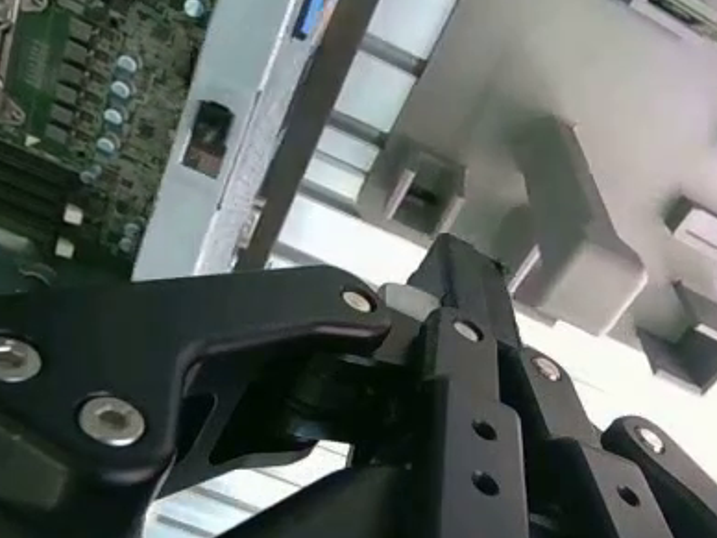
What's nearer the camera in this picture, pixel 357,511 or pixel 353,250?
pixel 357,511
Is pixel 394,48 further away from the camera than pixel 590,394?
no
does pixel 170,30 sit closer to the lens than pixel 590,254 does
no
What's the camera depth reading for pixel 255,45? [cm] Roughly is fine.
around 18 centimetres
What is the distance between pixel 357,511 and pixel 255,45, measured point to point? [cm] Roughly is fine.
around 13 centimetres
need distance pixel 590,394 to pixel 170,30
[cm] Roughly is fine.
around 30 centimetres
